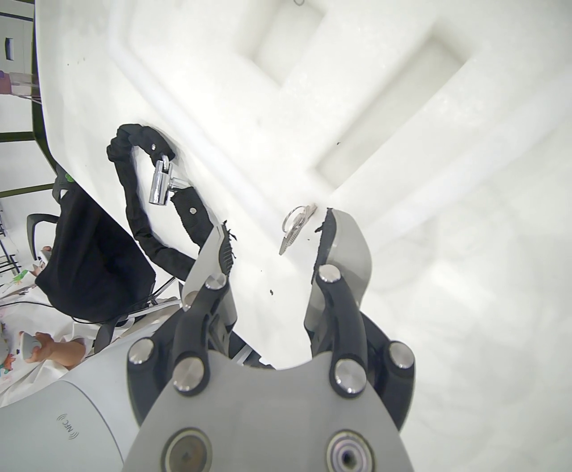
> How far apart, point to point, are the foam tray at [402, 133] and the lock at [160, 184]?
237 millimeters
> Pick the farther one: the lock at [160, 184] or the foam tray at [402, 133].
the lock
> Which sits further from the lens, point [445, 43] or point [226, 372]?
point [445, 43]
> Work out how far point [147, 453] is from the camera's viewpoint.
45 millimeters
> I want the one farther from the camera, point [246, 135] or point [157, 227].
point [157, 227]
> Along the viewing direction, how far away is point [141, 119]?
269 millimeters
